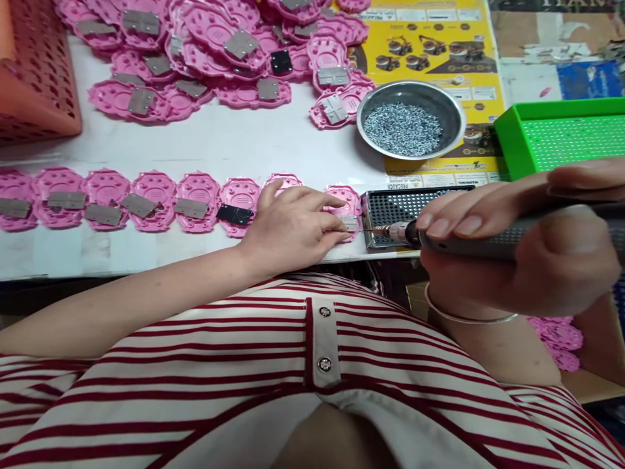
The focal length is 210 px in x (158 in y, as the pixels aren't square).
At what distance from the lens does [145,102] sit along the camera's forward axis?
24.8 centimetres

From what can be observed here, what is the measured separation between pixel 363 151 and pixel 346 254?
0.593ft

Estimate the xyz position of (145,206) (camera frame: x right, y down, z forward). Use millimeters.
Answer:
(-199, -43, 247)

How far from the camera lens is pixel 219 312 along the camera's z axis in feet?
0.528

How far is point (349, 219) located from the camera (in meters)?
0.258

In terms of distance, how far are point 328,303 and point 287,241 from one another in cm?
8.2

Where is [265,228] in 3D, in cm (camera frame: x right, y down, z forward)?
(-4.4, -0.7, 19.3)

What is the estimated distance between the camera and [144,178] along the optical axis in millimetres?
257

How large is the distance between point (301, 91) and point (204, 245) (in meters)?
0.297

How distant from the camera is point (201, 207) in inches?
9.75

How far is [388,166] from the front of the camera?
0.921ft

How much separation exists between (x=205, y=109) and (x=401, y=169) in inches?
10.88

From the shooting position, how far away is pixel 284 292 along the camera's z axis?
18.7 cm

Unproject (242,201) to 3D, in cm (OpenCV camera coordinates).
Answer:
(-8.8, -5.4, 26.2)

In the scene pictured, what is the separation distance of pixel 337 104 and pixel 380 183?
141mm

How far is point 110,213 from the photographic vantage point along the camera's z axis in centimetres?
24.4

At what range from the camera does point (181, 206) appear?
0.249m
